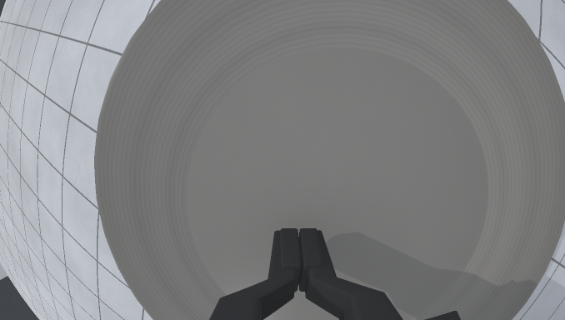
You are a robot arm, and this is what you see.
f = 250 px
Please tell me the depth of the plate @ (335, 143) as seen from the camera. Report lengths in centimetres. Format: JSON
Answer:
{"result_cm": 9.3}
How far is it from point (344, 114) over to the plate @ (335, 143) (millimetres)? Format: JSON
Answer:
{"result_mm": 12}
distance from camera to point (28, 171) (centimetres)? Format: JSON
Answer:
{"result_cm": 14.6}
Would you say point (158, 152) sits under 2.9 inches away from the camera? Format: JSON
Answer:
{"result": false}
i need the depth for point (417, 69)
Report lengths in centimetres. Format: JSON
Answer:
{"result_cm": 8.2}
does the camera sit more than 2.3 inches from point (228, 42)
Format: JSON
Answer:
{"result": true}
